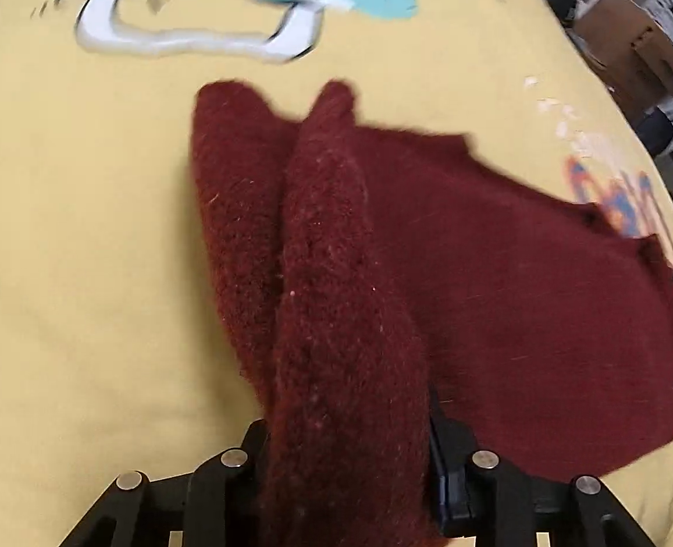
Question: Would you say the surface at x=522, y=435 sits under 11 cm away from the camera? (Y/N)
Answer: N.

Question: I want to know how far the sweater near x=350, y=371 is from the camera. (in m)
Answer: It's about 0.08 m away.

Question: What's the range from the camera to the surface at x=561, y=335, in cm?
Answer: Roughly 20 cm.

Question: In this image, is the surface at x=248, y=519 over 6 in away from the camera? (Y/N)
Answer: N.

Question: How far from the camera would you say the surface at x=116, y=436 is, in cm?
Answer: Roughly 13 cm from the viewpoint.

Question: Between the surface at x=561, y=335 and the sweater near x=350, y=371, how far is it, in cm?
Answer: Straight line: 19 cm.

